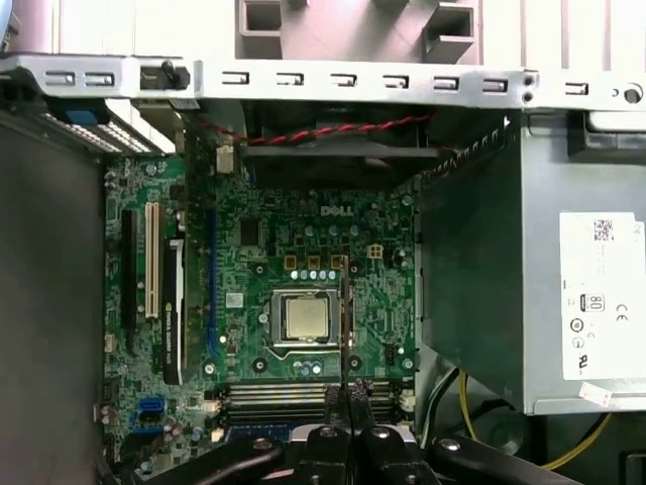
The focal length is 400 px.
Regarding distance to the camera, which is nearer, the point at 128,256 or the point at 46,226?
the point at 46,226

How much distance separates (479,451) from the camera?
0.10 meters

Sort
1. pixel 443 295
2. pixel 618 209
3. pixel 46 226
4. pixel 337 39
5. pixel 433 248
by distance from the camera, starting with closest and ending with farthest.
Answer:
pixel 618 209 → pixel 46 226 → pixel 443 295 → pixel 433 248 → pixel 337 39

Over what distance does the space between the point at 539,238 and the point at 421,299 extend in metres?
0.15

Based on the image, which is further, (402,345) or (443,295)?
(402,345)

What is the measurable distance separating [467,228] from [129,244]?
243 mm

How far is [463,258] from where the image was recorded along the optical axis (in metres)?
0.25

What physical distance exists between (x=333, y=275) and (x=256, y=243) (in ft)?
0.22

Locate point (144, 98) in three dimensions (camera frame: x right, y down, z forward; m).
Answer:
(-0.073, -0.061, 0.163)

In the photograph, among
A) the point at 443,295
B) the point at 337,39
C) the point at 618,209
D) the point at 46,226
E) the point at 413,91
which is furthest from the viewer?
the point at 337,39

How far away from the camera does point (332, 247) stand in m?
0.32

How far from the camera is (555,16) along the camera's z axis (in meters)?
0.35

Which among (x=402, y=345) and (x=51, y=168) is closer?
(x=51, y=168)

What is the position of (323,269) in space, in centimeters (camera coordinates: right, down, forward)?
(0.1, 1.7, 32.0)

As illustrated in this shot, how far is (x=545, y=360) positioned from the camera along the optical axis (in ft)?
0.61

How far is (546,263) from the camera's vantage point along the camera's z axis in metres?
0.19

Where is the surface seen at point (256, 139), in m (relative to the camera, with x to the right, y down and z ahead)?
(-0.029, -0.048, 0.179)

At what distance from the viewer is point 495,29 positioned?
0.35 m

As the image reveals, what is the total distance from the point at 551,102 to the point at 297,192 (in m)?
0.19

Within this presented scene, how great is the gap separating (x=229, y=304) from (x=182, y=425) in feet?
0.33

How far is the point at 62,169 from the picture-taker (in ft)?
0.86

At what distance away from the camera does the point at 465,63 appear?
0.34 meters

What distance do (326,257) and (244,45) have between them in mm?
174
